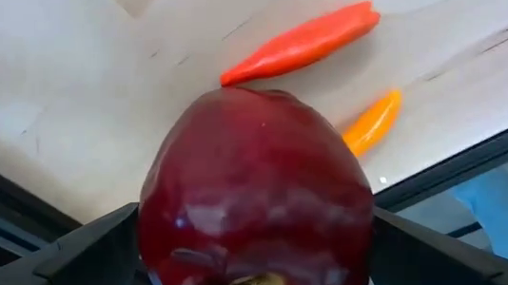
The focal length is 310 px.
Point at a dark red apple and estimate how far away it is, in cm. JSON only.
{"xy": [257, 209], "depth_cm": 7.3}
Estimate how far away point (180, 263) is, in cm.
8.0
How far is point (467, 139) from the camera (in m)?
0.146
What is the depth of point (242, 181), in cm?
7.5
